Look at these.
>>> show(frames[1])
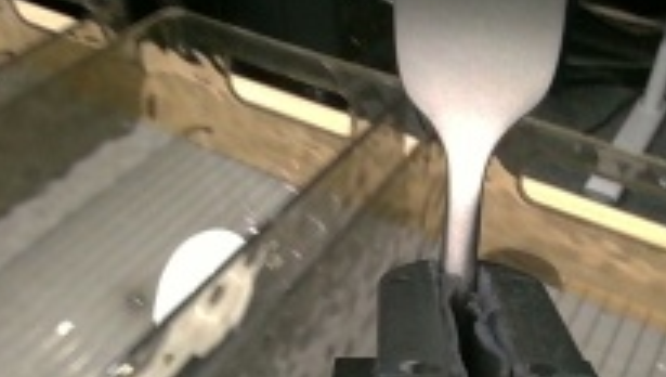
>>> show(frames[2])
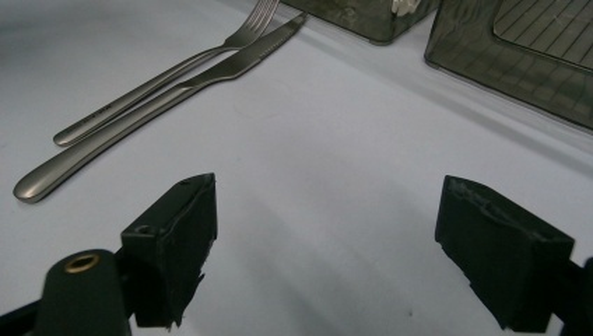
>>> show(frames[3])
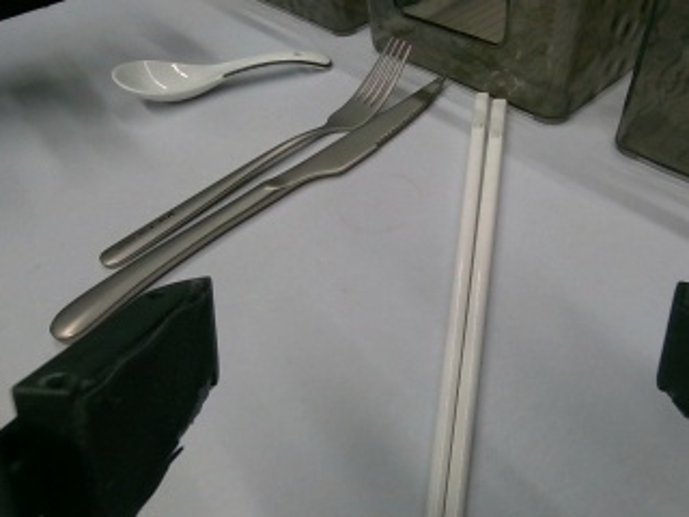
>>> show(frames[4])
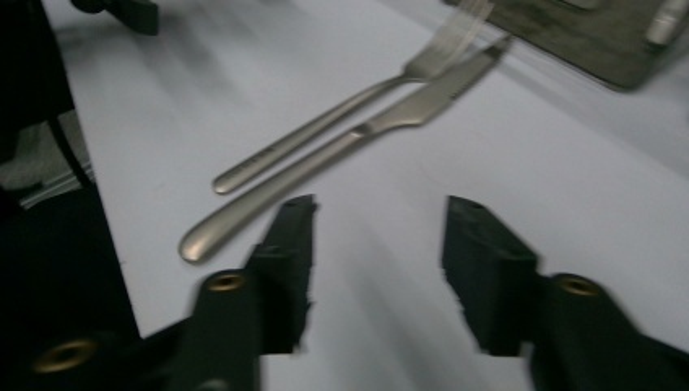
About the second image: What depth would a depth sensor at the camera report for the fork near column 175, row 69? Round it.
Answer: Estimated at 22 centimetres.
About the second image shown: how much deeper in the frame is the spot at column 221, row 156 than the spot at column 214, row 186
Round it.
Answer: 8 centimetres more distance.
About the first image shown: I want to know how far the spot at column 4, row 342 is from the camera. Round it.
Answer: 32 centimetres.
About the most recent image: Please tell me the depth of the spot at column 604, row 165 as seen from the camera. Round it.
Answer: It's about 16 centimetres away.
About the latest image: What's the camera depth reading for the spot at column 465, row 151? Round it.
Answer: It's about 18 centimetres away.
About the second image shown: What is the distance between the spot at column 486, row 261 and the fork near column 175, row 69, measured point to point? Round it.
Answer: Looks like 21 centimetres.
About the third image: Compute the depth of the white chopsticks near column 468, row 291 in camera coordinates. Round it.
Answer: 17 centimetres.
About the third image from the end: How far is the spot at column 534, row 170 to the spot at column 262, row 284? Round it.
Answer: Straight line: 14 centimetres.
